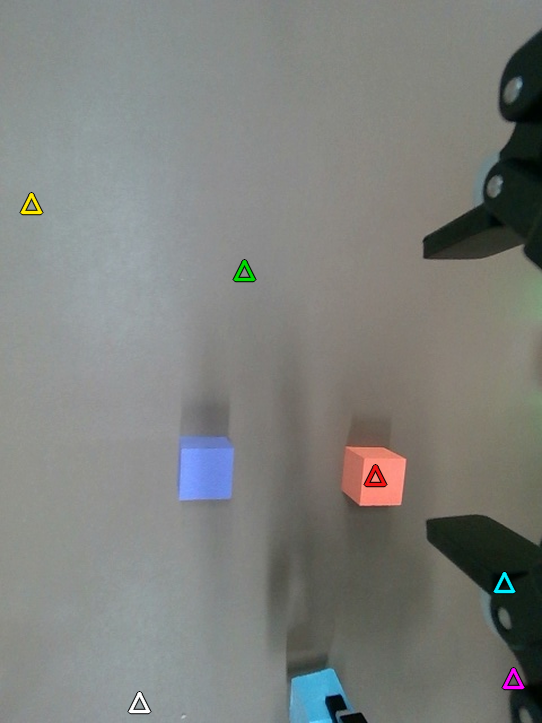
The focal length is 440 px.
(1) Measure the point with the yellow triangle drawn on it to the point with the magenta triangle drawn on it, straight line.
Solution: 38.9 inches
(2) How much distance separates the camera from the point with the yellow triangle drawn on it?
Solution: 19.0 inches
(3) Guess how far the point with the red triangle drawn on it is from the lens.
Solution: 21.7 inches
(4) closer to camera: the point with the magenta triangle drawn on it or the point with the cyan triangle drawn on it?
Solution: the point with the cyan triangle drawn on it
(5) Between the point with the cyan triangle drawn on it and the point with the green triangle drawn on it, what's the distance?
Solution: 19.0 inches
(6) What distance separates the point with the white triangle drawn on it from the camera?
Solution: 21.7 inches
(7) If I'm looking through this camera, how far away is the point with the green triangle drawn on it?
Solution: 21.8 inches
